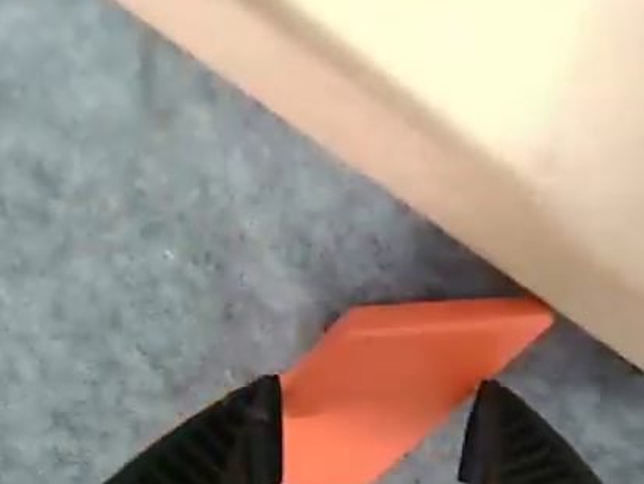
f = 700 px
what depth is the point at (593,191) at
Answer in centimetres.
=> Maybe 11.3 cm.
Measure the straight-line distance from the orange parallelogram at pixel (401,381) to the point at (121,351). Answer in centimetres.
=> They're about 5.2 cm apart.
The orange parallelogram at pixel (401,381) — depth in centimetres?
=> The depth is 11.9 cm.
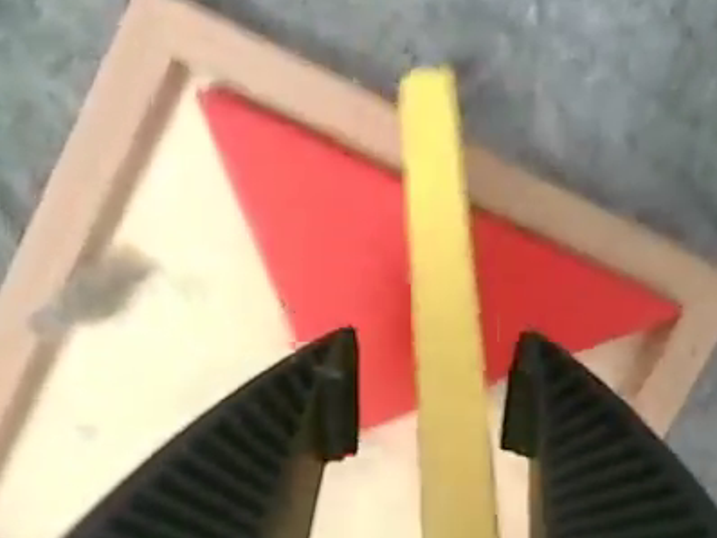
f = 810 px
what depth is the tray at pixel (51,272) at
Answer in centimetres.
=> Maybe 14.8 cm.
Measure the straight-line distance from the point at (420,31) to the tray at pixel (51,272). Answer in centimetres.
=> They're about 7.8 cm apart.
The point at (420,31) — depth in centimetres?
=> The depth is 14.6 cm.
